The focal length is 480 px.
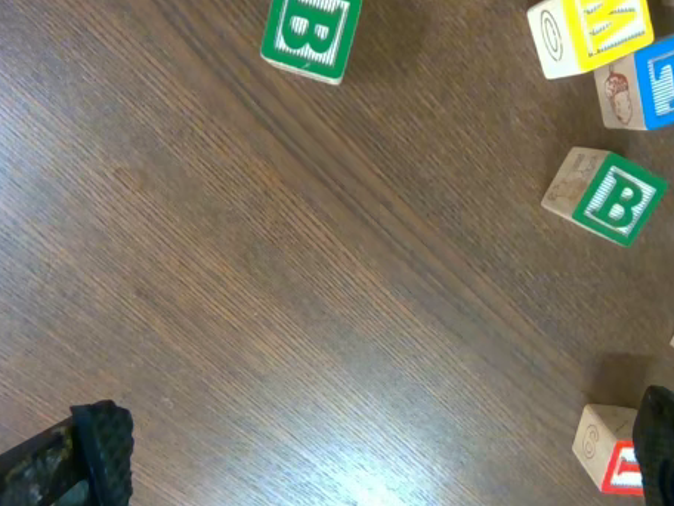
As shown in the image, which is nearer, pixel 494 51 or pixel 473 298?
pixel 494 51

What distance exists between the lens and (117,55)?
202 millimetres

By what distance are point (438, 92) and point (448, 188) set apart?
0.042 m

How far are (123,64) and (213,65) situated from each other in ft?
0.120

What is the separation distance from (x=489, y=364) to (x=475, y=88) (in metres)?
0.134

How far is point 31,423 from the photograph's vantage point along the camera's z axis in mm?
249

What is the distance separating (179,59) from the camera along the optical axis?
20.2cm

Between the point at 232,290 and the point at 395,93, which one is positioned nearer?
the point at 395,93

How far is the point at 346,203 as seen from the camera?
217mm

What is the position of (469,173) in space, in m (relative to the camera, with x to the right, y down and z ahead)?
(0.060, -0.036, 0.213)

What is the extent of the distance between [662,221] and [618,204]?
0.053 metres

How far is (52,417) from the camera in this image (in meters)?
0.248

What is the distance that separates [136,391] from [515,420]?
0.195m

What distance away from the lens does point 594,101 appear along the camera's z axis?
8.03 inches

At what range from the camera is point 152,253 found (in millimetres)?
225

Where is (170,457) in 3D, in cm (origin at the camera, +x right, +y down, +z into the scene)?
(-8.6, 10.7, 25.4)

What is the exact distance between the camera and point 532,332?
23.4cm

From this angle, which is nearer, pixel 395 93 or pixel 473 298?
pixel 395 93

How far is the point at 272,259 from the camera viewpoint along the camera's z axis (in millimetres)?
225

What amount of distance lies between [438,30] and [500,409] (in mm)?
186

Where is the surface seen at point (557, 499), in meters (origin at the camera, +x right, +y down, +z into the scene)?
(0.125, 0.140, 0.262)
